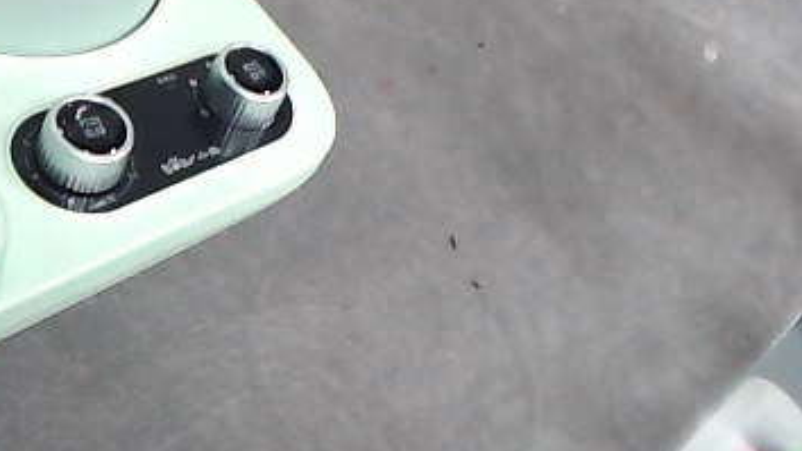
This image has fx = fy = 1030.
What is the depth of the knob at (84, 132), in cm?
40.4
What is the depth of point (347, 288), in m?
0.494
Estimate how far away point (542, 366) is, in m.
0.520
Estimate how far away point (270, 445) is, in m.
0.432
